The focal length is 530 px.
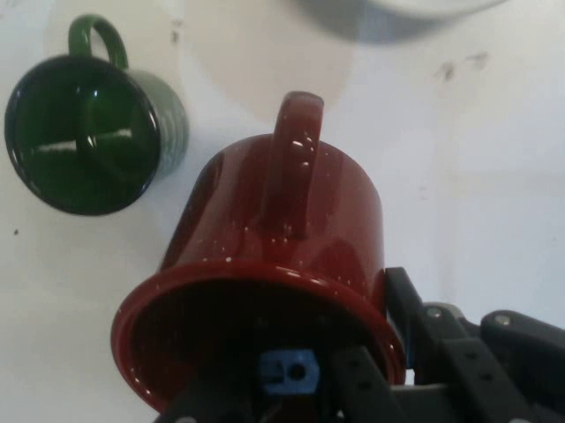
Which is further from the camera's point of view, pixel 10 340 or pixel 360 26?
pixel 10 340

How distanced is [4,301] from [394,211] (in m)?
0.30

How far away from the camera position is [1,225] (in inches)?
15.69

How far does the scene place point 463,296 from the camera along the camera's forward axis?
372 mm

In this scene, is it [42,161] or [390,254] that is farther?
[390,254]

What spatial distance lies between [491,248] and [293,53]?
0.18 metres

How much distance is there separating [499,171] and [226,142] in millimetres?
181

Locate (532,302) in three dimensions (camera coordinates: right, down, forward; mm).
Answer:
(170, 63, 367)

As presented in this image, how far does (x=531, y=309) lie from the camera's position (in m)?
0.37

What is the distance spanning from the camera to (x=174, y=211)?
0.38 m

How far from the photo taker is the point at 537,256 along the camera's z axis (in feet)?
1.18

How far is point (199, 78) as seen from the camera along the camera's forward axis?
1.169 ft

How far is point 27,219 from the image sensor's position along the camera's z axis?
0.40 m

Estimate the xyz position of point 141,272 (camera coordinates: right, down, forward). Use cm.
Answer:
(-10.5, 4.6, 39.5)

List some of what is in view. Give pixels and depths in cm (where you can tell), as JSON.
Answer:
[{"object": "green mug", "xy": [83, 145], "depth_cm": 36.7}, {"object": "red mug", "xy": [274, 237]}]

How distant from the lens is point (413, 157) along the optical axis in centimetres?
35.2

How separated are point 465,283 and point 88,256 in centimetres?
27.1

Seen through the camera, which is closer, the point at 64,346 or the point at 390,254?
the point at 390,254
